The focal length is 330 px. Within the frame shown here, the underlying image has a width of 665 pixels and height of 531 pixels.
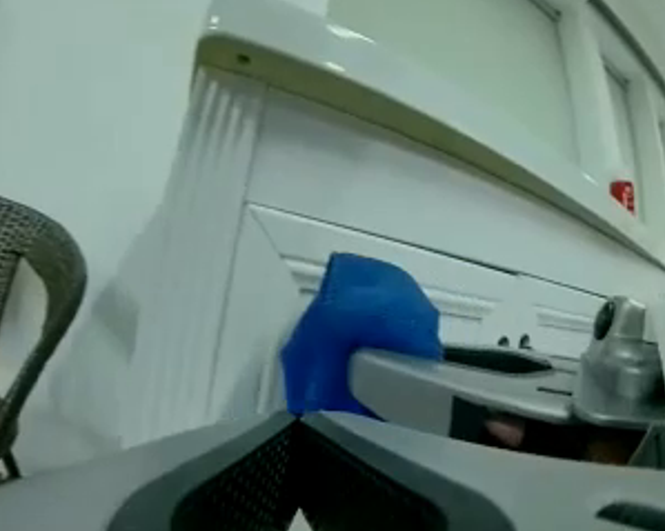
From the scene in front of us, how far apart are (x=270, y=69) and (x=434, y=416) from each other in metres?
0.228

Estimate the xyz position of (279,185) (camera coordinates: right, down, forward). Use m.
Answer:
(-0.037, -0.056, 0.227)

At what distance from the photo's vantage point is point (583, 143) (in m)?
1.584

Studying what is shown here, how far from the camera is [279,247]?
0.225m

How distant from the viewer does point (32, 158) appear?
516mm

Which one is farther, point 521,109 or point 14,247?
point 521,109

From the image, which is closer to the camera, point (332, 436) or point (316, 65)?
point (332, 436)

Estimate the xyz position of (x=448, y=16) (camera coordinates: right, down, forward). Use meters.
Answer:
(0.531, -1.086, 1.240)

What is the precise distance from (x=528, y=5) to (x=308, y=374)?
2490 mm

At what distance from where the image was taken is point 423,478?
0.227ft

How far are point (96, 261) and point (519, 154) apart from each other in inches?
28.29

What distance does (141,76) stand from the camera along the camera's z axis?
0.614 metres

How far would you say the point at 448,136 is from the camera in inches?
10.72

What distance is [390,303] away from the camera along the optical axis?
167mm

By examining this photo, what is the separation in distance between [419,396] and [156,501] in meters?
0.103

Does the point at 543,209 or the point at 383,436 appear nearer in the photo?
the point at 383,436

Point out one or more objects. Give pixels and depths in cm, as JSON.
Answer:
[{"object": "cloth", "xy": [356, 329], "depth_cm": 16.4}]

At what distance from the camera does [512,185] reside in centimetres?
34.1
